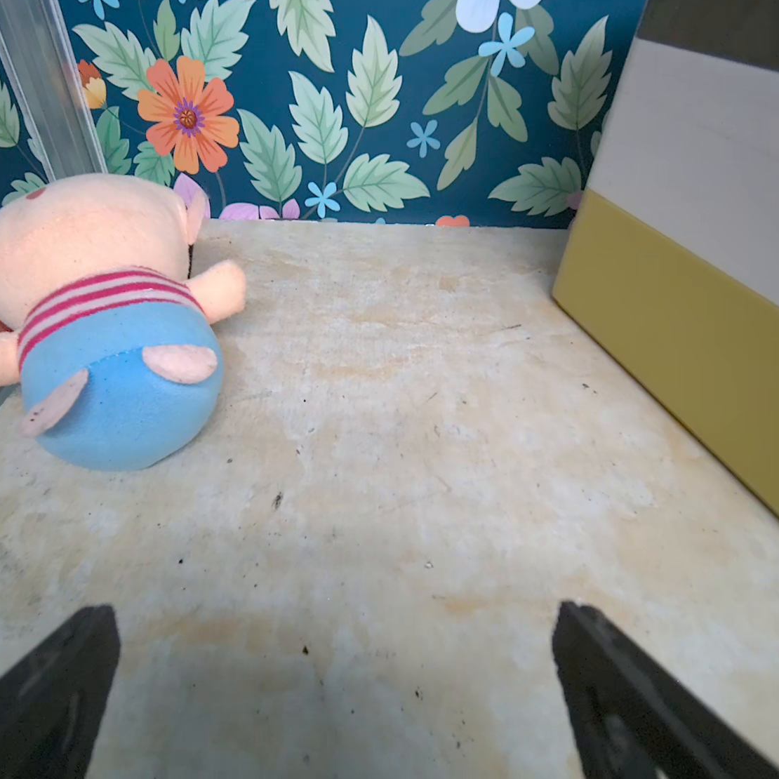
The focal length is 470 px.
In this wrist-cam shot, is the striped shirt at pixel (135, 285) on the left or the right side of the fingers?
Left
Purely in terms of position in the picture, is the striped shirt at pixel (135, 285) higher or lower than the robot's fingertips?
Higher
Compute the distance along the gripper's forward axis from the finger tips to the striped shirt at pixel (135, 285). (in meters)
~0.147 m
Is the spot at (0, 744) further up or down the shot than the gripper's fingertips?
Down
